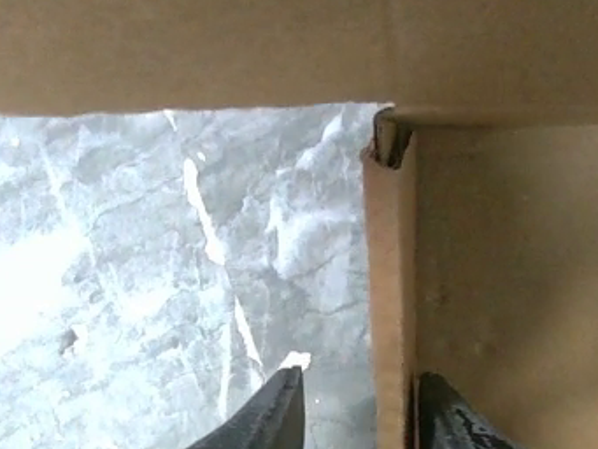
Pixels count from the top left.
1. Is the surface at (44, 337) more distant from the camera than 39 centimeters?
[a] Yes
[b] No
[b]
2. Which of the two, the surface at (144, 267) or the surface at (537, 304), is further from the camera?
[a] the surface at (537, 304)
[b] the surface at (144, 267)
[b]
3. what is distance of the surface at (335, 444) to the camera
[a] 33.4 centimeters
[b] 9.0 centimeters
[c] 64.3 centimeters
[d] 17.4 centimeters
[d]
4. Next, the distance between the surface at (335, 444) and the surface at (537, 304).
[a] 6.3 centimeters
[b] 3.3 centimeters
[a]
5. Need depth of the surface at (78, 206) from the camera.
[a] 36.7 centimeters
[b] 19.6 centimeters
[b]
